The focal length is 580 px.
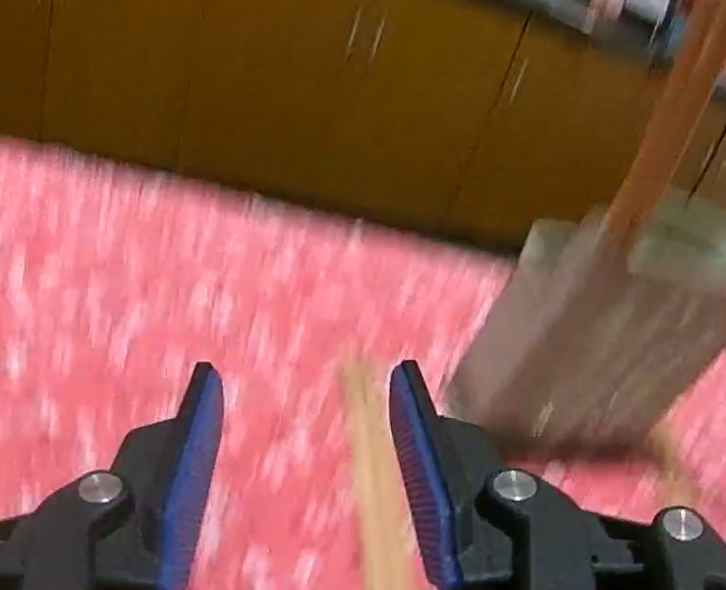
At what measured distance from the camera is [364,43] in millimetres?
1265

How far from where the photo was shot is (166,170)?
143.4 cm

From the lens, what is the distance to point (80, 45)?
117.0 centimetres

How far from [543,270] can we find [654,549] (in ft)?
0.647

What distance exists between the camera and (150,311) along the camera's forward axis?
300 mm

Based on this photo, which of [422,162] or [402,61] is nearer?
[402,61]

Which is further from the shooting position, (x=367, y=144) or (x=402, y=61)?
(x=367, y=144)

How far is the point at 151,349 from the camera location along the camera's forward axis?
28.2cm

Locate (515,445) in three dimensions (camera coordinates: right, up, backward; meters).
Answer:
(0.085, -0.084, -0.303)

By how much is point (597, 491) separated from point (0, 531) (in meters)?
0.317

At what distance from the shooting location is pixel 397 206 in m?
1.583

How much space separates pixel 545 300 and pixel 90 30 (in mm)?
1316

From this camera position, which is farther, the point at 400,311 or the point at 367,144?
the point at 367,144

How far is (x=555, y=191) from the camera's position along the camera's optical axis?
63.04 inches

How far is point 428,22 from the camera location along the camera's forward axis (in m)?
1.246

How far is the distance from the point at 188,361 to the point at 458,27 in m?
1.227

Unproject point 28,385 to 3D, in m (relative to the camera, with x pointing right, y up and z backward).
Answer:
(-0.156, -0.046, -0.236)
